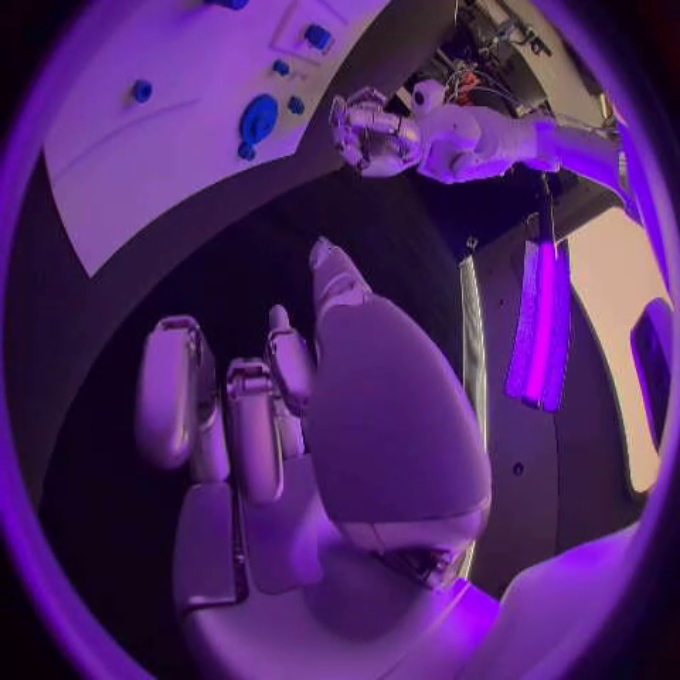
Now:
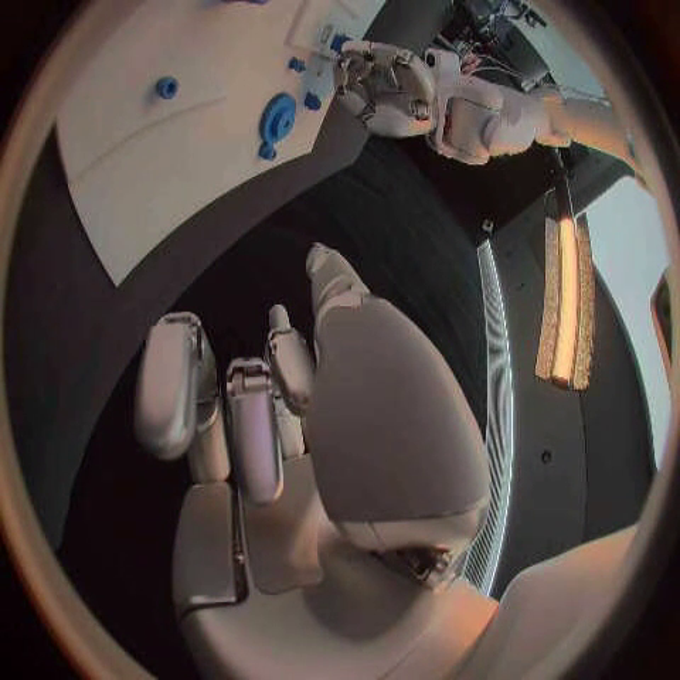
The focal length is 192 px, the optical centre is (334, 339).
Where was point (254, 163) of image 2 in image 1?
[232, 162]
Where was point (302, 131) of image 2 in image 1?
[284, 133]
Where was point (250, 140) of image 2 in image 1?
[228, 140]
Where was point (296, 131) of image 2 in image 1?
[278, 132]
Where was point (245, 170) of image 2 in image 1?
[223, 168]
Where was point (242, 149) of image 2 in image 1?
[221, 148]
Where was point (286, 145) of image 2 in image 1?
[267, 146]
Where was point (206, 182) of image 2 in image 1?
[182, 178]
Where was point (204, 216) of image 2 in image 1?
[180, 211]
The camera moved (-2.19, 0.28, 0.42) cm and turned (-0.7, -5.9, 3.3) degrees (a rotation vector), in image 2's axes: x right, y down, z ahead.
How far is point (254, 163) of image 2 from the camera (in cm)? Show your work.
Same point in image 1: (232, 162)
Lens distortion: too large to triangulate
Depth by eye ~ 22.0 cm
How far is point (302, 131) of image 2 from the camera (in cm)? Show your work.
Same point in image 1: (284, 133)
Lens distortion: too large to triangulate
Depth by eye ~ 25.5 cm
